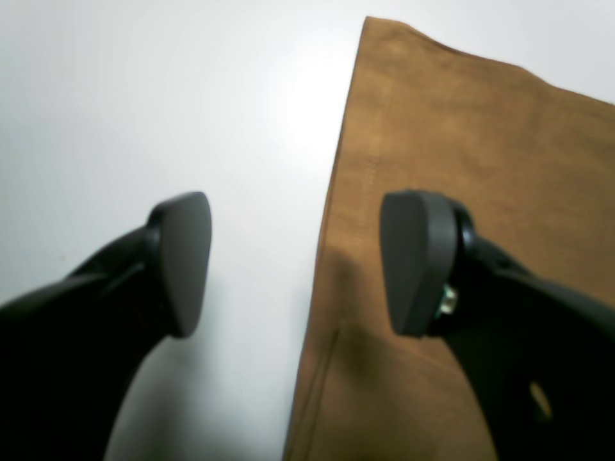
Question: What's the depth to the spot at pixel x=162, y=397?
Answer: 17.5 cm

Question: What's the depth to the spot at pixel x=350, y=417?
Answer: 17.2 cm

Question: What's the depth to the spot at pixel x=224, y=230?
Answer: 17.7 cm

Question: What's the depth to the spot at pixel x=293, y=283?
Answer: 17.6 cm

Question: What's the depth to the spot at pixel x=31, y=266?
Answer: 17.5 cm

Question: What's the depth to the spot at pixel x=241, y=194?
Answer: 17.7 cm

